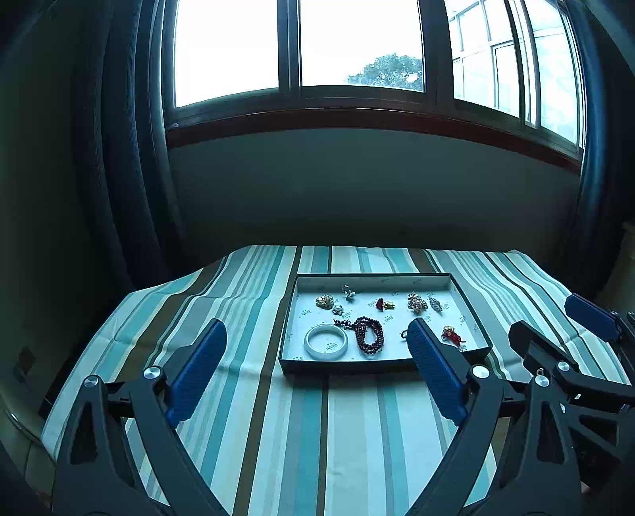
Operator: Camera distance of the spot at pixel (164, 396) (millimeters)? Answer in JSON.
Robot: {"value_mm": 61}
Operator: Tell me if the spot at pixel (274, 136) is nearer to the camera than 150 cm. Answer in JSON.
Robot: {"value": true}
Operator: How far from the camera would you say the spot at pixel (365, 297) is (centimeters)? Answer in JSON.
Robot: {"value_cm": 47.2}
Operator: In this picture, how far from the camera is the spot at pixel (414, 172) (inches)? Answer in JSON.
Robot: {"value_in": 30.5}
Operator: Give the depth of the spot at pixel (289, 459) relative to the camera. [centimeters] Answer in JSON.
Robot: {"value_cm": 21.2}
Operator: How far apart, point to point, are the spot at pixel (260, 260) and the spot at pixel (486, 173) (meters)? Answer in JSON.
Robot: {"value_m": 0.882}
